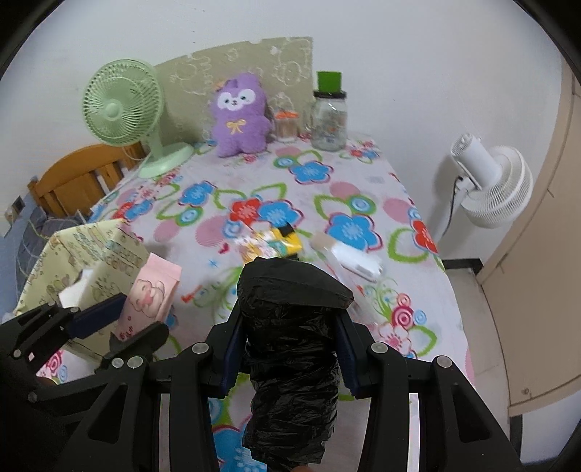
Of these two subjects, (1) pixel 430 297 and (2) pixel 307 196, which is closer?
(1) pixel 430 297

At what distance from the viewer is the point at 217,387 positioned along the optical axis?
0.062m

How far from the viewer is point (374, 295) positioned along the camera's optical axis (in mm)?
234

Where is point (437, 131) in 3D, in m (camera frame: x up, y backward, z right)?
(0.364, -0.513, 0.462)

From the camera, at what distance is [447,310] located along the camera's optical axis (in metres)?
0.209

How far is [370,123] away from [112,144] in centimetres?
67.7

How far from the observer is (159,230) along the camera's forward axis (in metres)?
0.327

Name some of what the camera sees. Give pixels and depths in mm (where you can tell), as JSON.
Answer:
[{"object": "bin", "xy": [97, 254]}, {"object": "black plastic bag roll", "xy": [291, 345], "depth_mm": 96}]

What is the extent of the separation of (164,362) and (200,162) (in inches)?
20.07

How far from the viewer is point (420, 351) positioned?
0.184 metres

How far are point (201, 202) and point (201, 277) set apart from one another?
166 millimetres

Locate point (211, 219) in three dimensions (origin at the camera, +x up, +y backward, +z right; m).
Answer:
(0.045, -0.334, -0.120)

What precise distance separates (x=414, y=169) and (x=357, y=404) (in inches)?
27.98

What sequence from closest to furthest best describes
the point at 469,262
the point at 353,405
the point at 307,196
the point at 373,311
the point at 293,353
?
the point at 293,353 → the point at 353,405 → the point at 373,311 → the point at 307,196 → the point at 469,262

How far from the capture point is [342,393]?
0.553 ft

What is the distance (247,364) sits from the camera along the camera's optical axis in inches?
4.00

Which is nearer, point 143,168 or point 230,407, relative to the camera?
point 230,407

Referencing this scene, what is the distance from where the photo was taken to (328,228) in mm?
305
